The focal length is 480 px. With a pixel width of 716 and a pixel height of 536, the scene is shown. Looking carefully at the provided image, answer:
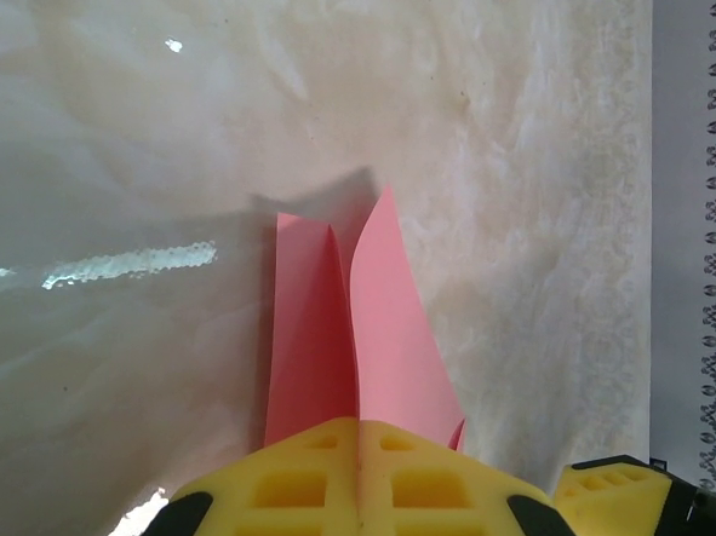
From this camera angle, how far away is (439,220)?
16.6 cm

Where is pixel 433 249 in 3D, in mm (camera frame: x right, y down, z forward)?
(26, -6, 164)

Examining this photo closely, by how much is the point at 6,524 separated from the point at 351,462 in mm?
54

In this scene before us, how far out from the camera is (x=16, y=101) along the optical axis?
7.2cm

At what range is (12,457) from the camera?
7.3 cm

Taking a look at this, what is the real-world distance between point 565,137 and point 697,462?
20.87 inches

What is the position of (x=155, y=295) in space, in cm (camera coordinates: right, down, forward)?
(-3.8, 0.5, 9.0)

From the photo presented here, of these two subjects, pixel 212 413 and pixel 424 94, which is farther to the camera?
pixel 424 94

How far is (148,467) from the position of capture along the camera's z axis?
0.089 m

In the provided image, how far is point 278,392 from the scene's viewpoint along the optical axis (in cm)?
11.2

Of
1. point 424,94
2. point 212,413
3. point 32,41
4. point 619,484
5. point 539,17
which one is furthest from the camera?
point 539,17

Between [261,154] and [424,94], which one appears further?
[424,94]

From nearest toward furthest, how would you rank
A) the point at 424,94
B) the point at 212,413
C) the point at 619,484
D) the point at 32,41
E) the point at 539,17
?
1. the point at 32,41
2. the point at 212,413
3. the point at 424,94
4. the point at 619,484
5. the point at 539,17

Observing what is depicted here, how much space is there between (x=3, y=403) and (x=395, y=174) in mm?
110

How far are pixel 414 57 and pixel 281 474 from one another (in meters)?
0.130

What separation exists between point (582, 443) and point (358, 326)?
250 millimetres

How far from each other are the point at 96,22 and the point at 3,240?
0.040 metres

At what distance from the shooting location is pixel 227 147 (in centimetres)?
10.0

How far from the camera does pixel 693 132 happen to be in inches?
20.47

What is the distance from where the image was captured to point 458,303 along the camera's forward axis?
6.99 inches

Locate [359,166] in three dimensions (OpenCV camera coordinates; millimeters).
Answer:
(0, -28, 133)

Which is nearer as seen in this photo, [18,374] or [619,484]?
[18,374]

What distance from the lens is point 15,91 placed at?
0.235ft
